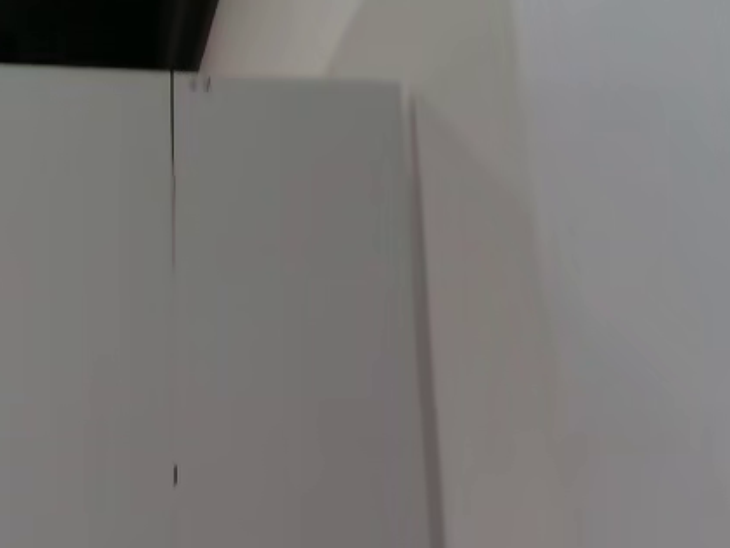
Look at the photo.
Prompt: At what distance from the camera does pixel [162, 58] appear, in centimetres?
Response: Around 446.0 cm.

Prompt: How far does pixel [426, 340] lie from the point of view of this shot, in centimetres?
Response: It's 155.9 cm away.

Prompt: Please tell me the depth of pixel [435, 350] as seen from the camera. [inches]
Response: 60.1 in.

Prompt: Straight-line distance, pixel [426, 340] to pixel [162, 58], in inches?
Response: That's roughly 126.5 in.

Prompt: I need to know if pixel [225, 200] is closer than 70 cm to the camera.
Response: no

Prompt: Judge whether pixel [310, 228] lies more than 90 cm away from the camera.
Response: yes

